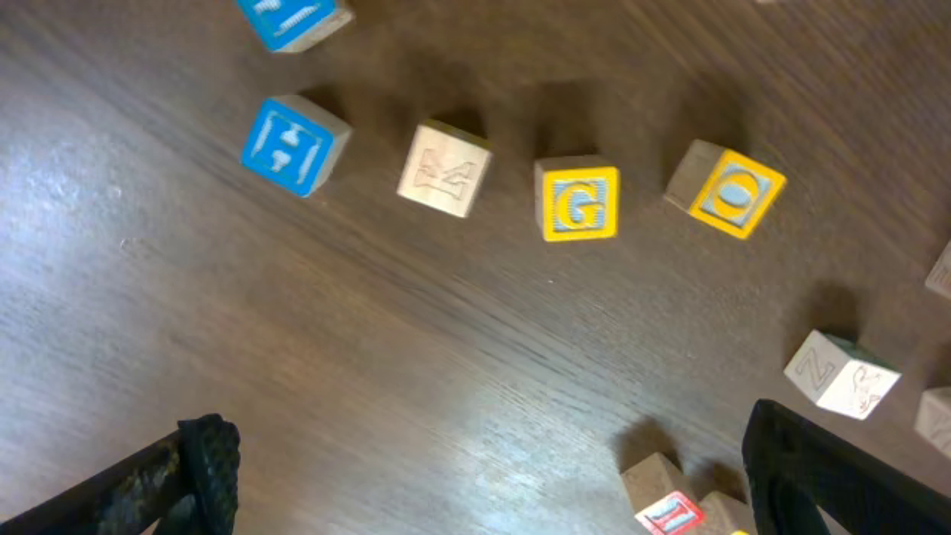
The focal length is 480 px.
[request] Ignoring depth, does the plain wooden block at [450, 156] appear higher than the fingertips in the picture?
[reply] Yes.
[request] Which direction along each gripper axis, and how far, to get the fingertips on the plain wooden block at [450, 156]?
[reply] The gripper should go 10 millimeters to the left, 27 millimeters up and 124 millimeters forward.
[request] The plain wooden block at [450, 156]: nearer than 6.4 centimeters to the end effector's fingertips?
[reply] no
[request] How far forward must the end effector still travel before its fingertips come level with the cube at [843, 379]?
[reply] About 120 millimeters, forward only.
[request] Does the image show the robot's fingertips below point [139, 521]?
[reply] No.
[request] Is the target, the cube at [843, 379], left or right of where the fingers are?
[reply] Right, that's it.
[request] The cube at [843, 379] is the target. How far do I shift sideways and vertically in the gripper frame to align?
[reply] The alignment correction needed for the cube at [843, 379] in gripper coordinates is 184 millimeters to the right and 83 millimeters down.
